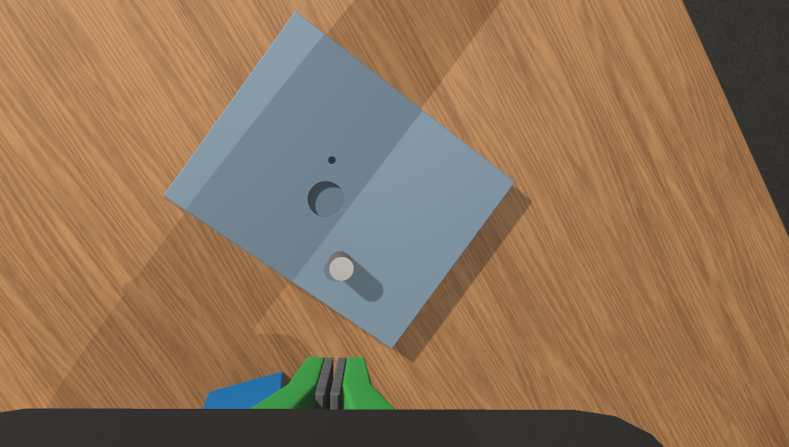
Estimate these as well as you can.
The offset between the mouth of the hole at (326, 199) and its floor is 0.4 centimetres.
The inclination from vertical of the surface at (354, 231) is 90°.
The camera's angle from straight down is 12°.
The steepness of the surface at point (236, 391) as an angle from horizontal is 90°.
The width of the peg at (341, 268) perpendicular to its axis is 1.4 centimetres.
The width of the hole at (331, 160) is 0.5 centimetres.
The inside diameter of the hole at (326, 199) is 2.2 centimetres.
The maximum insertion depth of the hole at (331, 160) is 0.6 centimetres.
